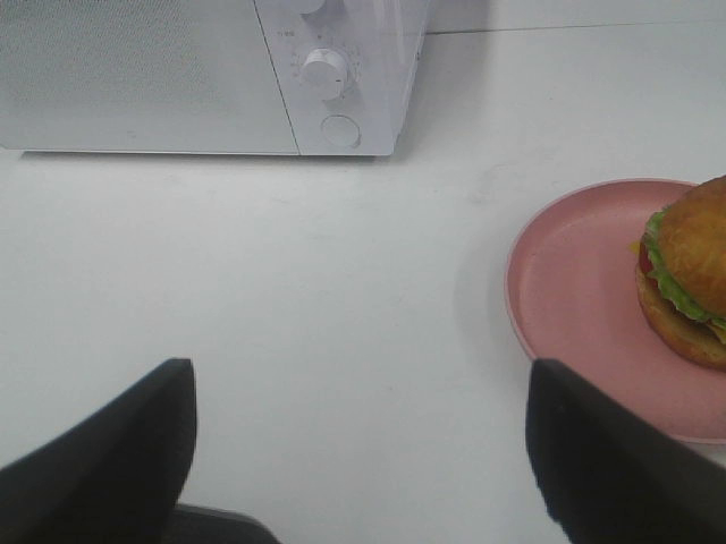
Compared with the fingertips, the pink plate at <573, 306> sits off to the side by 154 millimeters right.
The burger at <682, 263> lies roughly 279 millimeters from the fingertips.
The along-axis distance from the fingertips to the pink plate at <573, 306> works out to 256 millimeters.
